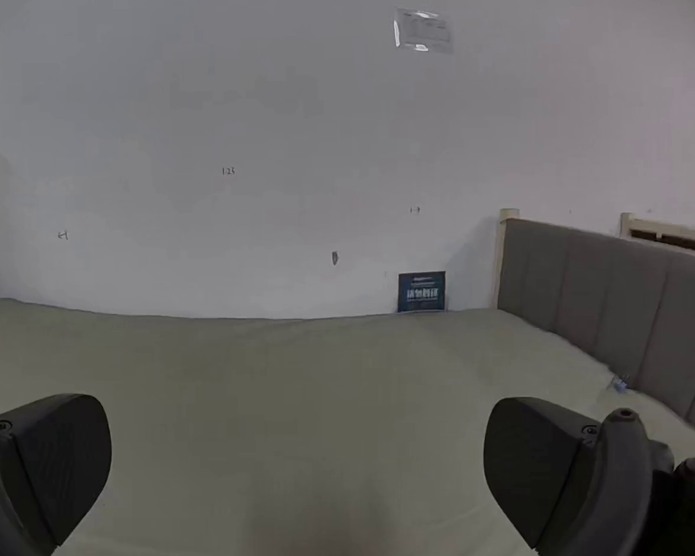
Pixel (582, 199) is more remote from the camera than pixel (278, 160) by 26.2 cm.
Pixel (119, 268) is more remote from the camera than pixel (181, 387) by 34.2 cm.
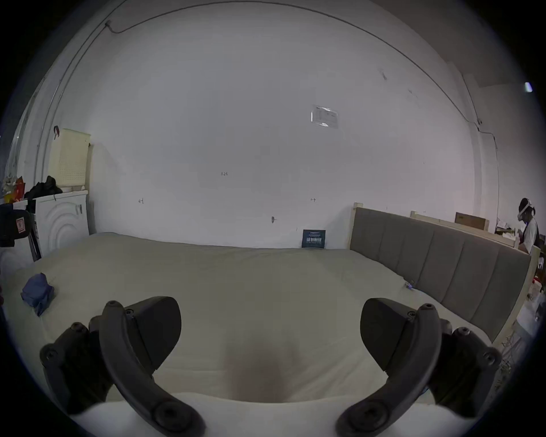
Pixel (299, 270) is more remote from the camera than pixel (162, 335) by 68.3 cm.
